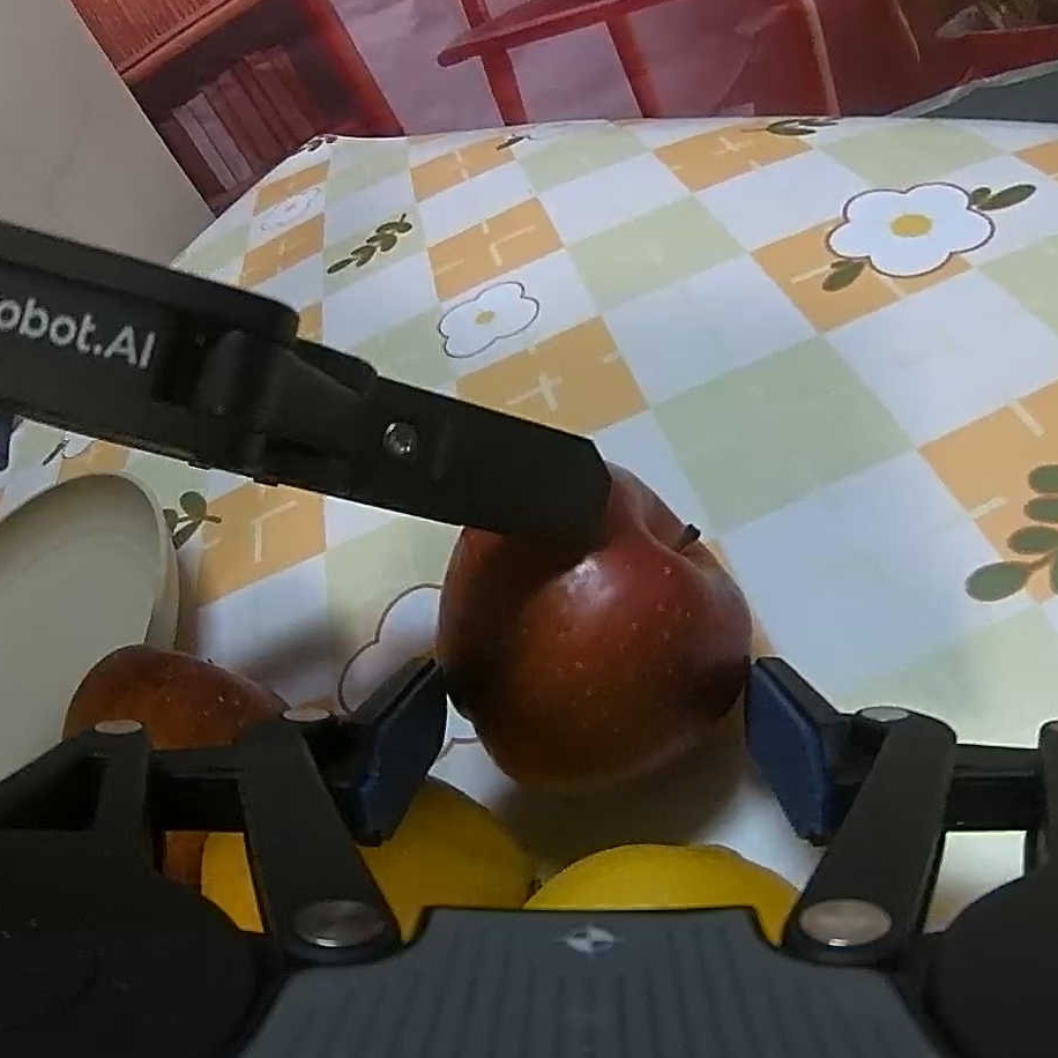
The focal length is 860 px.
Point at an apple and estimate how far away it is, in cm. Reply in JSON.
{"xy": [591, 663], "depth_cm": 12.3}
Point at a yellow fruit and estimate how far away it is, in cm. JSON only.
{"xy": [636, 877], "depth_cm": 11.1}
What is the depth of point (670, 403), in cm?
24.8
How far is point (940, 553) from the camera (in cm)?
18.2
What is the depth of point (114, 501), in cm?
29.3
